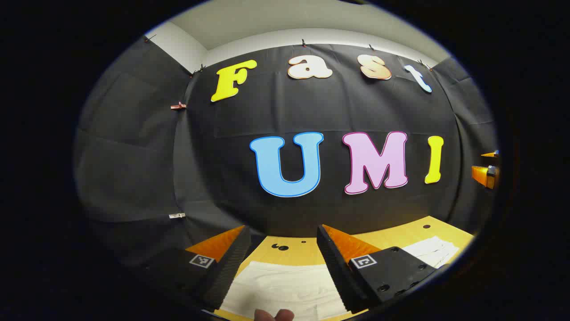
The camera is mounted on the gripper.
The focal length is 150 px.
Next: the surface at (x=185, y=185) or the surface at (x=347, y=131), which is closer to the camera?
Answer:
The surface at (x=347, y=131) is closer.
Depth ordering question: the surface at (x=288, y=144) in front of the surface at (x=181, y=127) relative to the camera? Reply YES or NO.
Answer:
YES.
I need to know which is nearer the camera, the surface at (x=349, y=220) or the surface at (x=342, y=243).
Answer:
The surface at (x=342, y=243) is closer to the camera.
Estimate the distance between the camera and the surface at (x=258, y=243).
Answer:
About 30.0 inches from the camera.
